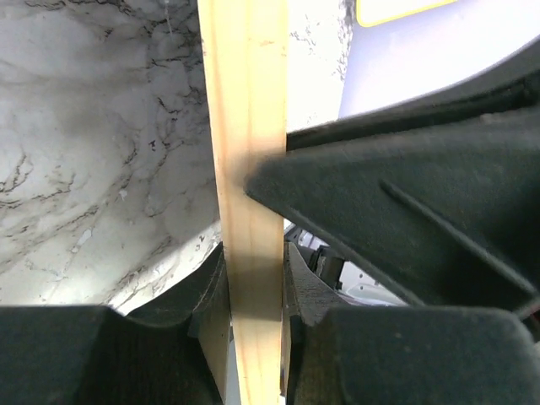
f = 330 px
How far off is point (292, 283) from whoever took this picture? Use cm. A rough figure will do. About 10 centimetres.
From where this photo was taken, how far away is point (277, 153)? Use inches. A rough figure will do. About 4 inches.
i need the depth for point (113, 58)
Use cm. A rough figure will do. About 22 centimetres.
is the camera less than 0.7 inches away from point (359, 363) No.
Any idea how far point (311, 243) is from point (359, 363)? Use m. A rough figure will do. About 0.62 metres.
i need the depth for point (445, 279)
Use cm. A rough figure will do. About 10 centimetres.
